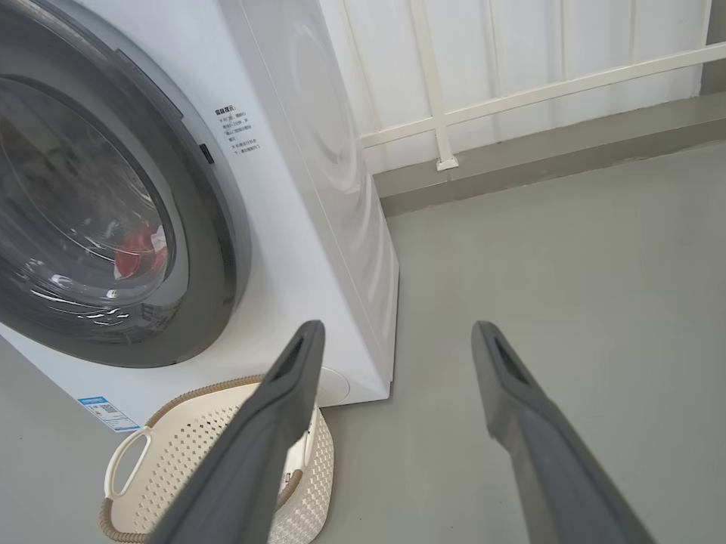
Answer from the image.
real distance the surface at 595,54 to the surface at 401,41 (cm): 57.7
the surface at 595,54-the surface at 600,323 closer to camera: surface at 600,323
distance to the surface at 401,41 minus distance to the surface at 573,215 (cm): 19.1
